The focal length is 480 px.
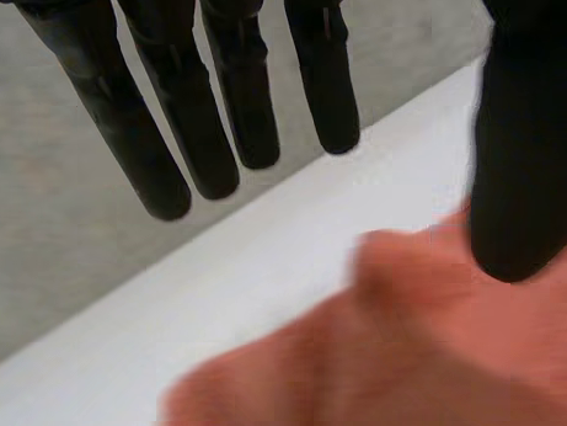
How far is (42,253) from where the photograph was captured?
0.561 metres

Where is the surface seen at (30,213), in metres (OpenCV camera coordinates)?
(-0.280, 0.002, 0.552)

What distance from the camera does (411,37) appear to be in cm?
66.5

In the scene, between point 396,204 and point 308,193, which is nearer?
point 396,204

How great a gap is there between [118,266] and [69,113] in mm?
180

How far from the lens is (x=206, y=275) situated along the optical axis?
45.5 cm

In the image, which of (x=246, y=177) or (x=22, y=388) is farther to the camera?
(x=246, y=177)

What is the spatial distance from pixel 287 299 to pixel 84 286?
0.351 meters

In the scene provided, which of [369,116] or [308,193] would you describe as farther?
[369,116]

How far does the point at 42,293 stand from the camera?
0.566m

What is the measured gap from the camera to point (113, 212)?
578mm

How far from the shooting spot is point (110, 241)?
1.906 feet

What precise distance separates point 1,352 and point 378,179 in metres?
0.466

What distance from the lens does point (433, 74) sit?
68.2cm

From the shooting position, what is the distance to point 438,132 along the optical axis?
1.545 ft

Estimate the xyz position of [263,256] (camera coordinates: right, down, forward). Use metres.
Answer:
(-0.017, 0.038, 0.417)

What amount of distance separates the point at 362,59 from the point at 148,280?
39.1 cm

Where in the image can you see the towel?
(475, 415)
